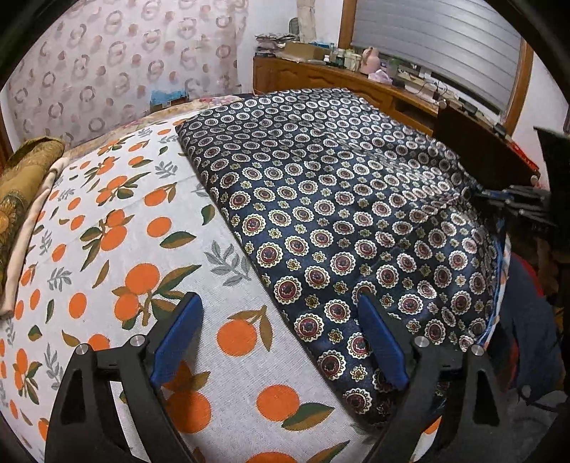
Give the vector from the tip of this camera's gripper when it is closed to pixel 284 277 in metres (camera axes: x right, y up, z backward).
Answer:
(0.002, 0.014, 0.011)

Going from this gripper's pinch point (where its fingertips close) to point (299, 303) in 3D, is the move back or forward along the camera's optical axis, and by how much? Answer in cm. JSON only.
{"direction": "back", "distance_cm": 1.9}

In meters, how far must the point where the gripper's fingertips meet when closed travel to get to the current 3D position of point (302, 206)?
0.063

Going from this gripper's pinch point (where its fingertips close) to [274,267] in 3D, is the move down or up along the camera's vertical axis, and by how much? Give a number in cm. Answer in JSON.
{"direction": "up", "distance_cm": 1.9}

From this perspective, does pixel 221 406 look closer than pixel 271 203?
Yes

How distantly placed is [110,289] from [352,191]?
189 millimetres

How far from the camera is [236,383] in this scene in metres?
0.090

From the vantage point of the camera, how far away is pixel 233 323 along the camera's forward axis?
110 millimetres

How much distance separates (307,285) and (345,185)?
0.093 meters

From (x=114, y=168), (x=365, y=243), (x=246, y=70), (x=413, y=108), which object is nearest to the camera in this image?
(x=365, y=243)

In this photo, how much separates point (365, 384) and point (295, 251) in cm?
8.3

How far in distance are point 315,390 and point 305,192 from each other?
131 mm

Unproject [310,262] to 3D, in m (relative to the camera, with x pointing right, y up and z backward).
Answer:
(0.017, -0.013, -0.123)

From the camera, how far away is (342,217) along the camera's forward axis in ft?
0.483

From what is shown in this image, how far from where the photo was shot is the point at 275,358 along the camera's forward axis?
100 mm

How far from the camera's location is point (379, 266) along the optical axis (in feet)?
0.399

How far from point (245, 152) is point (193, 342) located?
15.3cm

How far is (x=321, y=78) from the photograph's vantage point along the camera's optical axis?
1172 millimetres

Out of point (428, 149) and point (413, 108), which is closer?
point (428, 149)

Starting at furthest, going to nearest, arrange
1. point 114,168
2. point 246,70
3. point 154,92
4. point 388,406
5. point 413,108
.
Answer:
1. point 246,70
2. point 154,92
3. point 413,108
4. point 114,168
5. point 388,406

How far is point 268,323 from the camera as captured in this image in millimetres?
112

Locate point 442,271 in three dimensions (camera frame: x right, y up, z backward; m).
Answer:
(0.105, -0.021, -0.113)

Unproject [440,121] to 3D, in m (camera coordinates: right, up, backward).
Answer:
(0.534, 0.396, -0.508)

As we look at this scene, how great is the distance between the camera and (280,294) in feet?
0.379

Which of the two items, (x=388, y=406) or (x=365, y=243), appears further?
(x=365, y=243)

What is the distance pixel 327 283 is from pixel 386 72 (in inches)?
62.52

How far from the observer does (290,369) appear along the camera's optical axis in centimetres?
9.7
